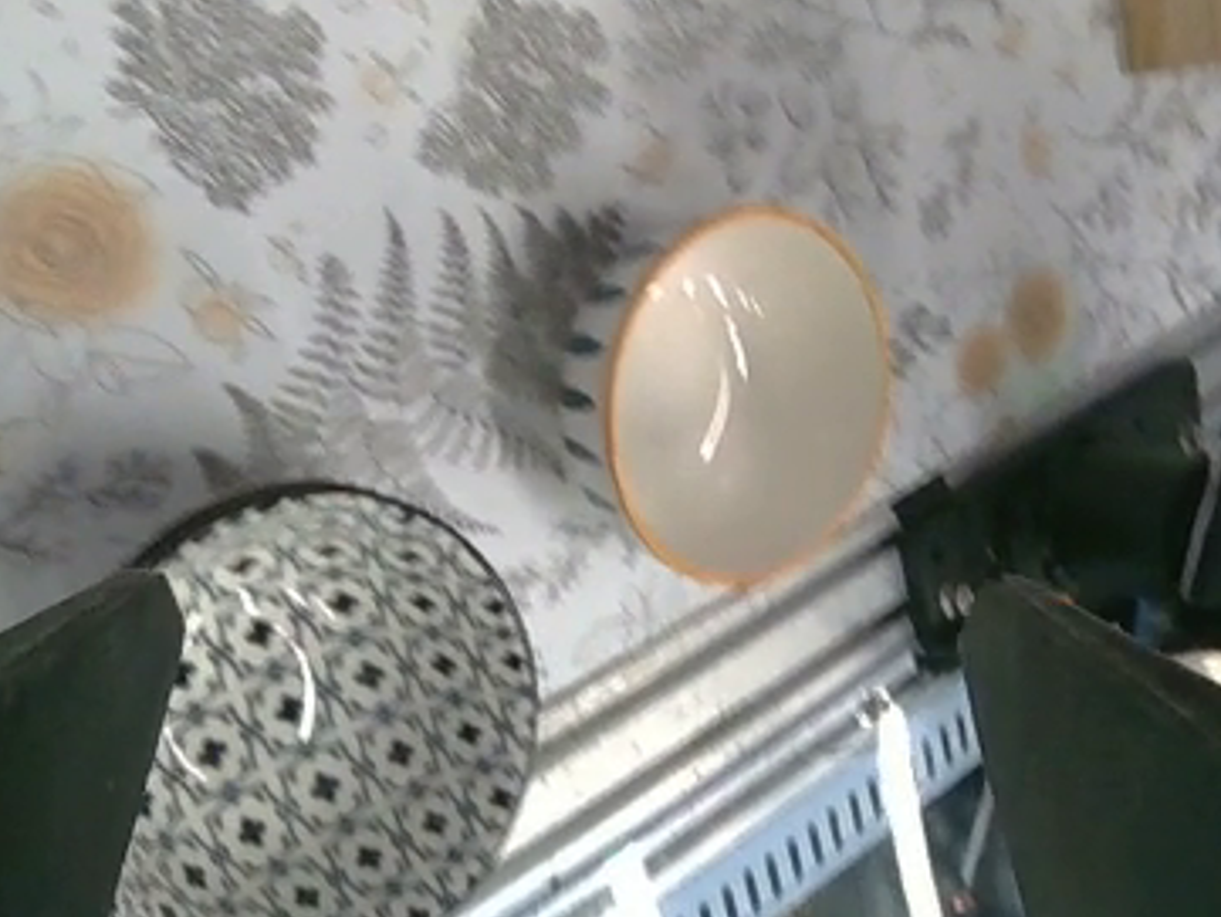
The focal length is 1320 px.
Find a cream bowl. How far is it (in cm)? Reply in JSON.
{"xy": [732, 350], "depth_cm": 44.3}
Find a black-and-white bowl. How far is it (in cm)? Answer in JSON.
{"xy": [339, 773], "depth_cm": 34.3}
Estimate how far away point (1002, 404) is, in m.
0.542
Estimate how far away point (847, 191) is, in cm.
47.6
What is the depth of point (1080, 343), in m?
0.569
